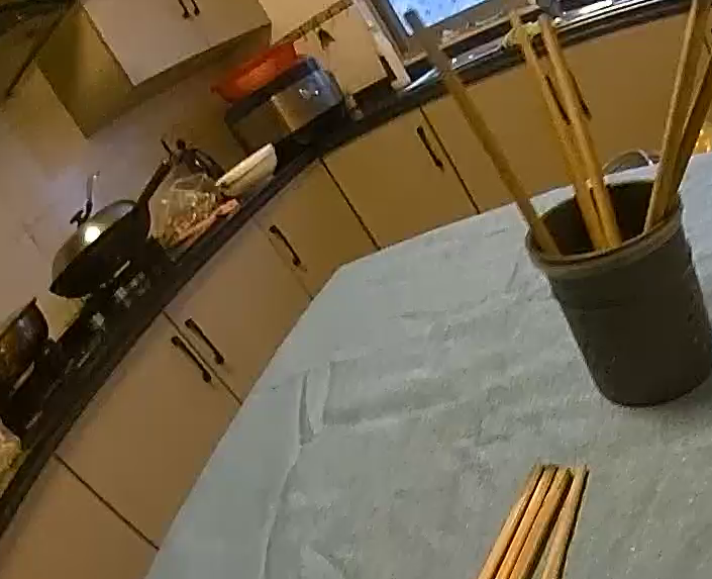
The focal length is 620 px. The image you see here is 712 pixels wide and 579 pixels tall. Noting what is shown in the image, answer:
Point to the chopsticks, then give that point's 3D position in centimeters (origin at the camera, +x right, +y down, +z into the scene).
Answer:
(579, 130), at (11.4, -9.3, 32.4)

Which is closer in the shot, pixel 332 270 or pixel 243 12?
pixel 332 270

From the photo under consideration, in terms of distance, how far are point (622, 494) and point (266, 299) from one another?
1.331 metres

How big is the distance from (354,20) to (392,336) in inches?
74.40

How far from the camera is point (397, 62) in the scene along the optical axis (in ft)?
6.253

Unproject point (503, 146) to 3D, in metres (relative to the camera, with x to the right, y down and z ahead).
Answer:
(0.362, -0.392, 1.606)

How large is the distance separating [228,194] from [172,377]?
60.6cm

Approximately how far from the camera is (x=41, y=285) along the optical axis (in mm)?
1644

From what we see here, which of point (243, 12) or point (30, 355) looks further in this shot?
point (243, 12)

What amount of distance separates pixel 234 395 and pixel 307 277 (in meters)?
0.423

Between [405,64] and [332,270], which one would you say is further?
[405,64]

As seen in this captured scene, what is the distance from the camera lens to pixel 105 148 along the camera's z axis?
75.90 inches

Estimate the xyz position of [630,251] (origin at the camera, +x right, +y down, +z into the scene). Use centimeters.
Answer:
(11.9, -2.1, 26.0)

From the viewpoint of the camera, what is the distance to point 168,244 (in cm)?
171.0

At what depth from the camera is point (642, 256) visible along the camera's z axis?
261 mm

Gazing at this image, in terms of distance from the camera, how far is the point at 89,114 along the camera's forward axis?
1812 mm

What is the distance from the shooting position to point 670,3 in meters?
1.226

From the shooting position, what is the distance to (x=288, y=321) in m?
1.586
